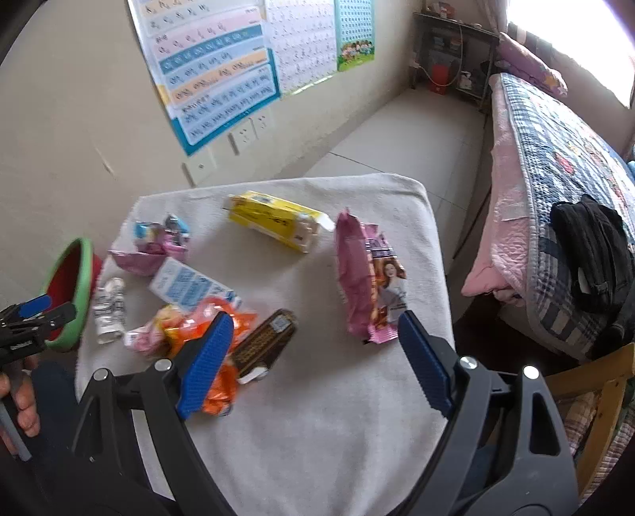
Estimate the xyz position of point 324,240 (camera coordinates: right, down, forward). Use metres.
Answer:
(0.010, -0.011, 0.314)

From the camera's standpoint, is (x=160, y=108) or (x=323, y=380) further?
(x=160, y=108)

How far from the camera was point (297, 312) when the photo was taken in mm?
265

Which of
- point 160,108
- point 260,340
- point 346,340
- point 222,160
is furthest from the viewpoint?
point 222,160

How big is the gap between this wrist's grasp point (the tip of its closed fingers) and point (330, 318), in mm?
136

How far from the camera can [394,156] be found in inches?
43.24

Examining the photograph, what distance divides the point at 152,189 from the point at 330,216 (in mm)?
496

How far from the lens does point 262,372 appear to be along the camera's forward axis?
0.218 meters

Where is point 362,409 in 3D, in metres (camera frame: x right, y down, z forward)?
(0.046, 0.158, 0.201)

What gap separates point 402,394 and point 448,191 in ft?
3.240

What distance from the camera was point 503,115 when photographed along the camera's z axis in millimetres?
592

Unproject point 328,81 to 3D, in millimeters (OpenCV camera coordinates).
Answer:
(52, -724, 874)

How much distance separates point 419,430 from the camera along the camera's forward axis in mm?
179

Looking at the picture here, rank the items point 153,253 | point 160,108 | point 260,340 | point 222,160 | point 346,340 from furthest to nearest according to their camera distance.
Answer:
1. point 222,160
2. point 160,108
3. point 153,253
4. point 346,340
5. point 260,340

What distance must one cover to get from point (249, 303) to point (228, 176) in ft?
1.917

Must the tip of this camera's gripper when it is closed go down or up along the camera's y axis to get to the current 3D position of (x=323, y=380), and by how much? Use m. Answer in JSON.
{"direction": "down", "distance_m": 0.096}

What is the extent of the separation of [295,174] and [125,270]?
83.6cm

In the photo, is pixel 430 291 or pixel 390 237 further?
pixel 390 237

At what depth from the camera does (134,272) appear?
0.286 meters

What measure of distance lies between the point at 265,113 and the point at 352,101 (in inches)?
24.27

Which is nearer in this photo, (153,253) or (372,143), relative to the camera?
(153,253)

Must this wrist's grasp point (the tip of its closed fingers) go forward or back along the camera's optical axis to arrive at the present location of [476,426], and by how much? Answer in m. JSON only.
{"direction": "back", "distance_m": 0.087}

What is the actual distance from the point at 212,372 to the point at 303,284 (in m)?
0.202

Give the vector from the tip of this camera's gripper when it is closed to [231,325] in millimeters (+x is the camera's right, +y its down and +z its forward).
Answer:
(-42, 1, -18)

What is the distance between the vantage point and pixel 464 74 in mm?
1333

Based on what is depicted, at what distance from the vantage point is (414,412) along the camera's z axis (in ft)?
0.627

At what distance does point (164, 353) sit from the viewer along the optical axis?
22.0 cm
